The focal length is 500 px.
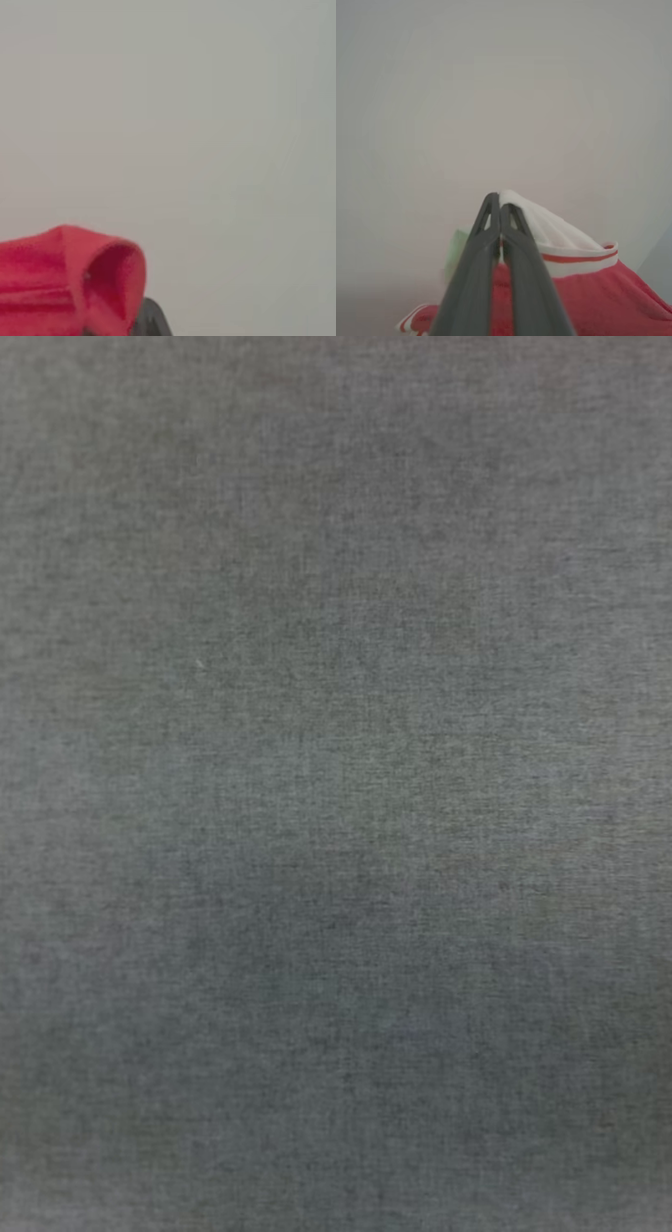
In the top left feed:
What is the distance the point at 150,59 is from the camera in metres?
0.278

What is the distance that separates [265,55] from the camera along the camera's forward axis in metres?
0.291

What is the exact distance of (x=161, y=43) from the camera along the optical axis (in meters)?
0.275

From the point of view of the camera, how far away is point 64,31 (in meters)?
0.272
